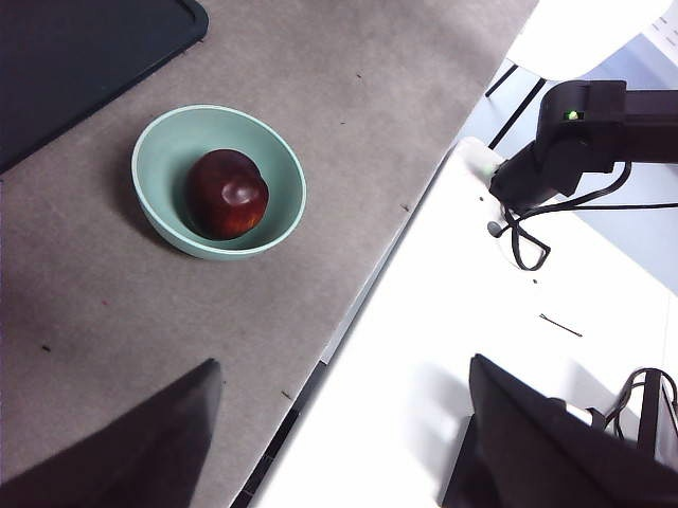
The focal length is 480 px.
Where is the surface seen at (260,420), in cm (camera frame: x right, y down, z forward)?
(-6.1, 11.7, 33.9)

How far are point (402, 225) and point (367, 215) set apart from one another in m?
0.04

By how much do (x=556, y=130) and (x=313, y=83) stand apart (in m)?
0.24

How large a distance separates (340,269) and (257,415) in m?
0.14

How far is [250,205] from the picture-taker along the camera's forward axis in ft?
1.15

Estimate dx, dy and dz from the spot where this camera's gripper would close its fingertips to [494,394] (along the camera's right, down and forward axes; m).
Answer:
(0.030, 0.000, -0.020)

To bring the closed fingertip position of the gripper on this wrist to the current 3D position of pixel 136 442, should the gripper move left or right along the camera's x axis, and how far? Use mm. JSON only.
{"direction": "left", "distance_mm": 37}

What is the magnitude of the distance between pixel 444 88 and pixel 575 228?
0.23m

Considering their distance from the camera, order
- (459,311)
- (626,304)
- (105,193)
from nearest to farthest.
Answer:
1. (105,193)
2. (459,311)
3. (626,304)

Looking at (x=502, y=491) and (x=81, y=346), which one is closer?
(x=502, y=491)

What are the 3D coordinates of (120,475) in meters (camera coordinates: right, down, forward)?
(-0.037, 0.036, 0.078)

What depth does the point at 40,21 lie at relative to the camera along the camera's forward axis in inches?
14.98

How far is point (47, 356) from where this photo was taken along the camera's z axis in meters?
0.30

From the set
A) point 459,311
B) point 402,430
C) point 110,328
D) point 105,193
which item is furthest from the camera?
point 459,311

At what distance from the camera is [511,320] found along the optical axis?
479 mm

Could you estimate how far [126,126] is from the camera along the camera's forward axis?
1.257ft

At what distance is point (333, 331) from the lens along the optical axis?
39.1cm

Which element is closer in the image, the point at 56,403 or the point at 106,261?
the point at 56,403

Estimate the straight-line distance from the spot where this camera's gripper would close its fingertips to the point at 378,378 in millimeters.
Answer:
279

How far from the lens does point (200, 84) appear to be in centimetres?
42.9

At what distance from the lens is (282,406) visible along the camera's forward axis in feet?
1.15

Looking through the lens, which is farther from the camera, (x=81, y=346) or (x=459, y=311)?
(x=459, y=311)

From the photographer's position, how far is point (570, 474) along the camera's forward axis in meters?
0.08

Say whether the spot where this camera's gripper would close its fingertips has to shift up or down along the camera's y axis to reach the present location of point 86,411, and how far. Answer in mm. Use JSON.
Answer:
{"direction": "down", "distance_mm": 67}

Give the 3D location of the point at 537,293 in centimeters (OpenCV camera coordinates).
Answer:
(20.1, 4.1, 50.9)

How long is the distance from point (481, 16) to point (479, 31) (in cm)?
3.5

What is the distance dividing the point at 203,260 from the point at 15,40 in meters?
0.22
